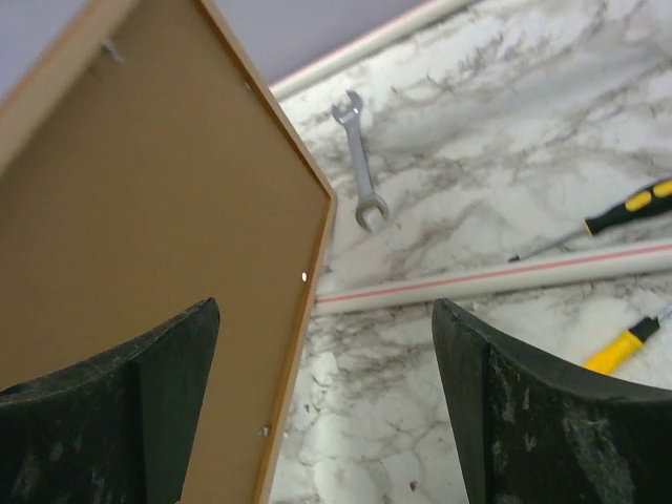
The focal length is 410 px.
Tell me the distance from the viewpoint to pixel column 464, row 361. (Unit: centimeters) ~11.0 centimeters.
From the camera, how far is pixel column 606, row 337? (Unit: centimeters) ~34.4 centimeters.
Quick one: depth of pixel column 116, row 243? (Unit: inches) ~10.0 inches.
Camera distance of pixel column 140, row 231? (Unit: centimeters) ~26.9 centimeters.
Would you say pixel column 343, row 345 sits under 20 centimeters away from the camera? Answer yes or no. No.
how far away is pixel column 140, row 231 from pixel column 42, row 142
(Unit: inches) ~2.9 inches.
